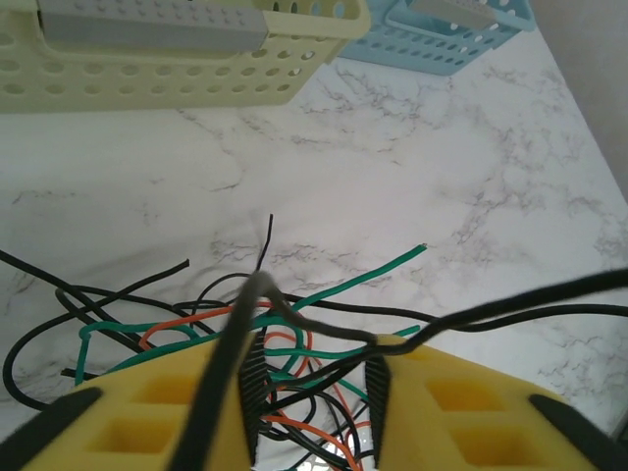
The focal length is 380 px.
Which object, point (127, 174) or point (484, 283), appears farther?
point (484, 283)

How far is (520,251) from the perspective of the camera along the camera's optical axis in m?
0.350

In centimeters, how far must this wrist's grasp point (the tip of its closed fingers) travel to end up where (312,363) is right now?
12.6

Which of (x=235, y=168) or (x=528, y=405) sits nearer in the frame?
(x=528, y=405)

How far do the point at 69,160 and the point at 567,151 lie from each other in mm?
518

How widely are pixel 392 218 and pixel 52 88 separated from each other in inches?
8.39

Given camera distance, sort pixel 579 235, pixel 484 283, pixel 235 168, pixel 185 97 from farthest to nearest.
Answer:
1. pixel 579 235
2. pixel 484 283
3. pixel 235 168
4. pixel 185 97

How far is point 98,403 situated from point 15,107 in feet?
0.564

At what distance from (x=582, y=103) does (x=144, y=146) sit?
63.6 centimetres

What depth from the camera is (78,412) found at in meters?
0.059

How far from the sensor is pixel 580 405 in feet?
1.073

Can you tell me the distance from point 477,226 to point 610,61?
1.387 feet

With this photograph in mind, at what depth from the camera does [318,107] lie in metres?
0.276

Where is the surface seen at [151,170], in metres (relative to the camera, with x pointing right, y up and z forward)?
(-0.085, 0.034, 0.202)

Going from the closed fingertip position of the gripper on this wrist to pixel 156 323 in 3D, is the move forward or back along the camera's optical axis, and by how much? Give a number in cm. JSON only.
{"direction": "forward", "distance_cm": 8.3}

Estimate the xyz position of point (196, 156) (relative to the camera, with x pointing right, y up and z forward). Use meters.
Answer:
(-0.066, 0.045, 0.218)

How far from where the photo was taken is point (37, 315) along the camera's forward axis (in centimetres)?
16.0

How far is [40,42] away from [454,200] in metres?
0.290

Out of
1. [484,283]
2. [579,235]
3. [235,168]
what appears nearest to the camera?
[235,168]

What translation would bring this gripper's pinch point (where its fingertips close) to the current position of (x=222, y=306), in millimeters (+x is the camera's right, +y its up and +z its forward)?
(-48, -8, 104)

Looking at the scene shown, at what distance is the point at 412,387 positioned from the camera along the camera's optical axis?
0.223ft

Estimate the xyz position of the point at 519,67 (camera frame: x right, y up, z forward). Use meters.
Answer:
(0.256, 0.207, 0.467)

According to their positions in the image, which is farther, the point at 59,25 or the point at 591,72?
the point at 591,72

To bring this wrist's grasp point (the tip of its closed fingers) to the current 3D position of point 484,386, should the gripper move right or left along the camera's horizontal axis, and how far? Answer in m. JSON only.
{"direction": "right", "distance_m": 0.031}

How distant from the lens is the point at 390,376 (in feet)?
0.253

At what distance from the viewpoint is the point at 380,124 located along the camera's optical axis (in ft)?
0.999

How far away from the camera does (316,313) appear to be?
0.226 m
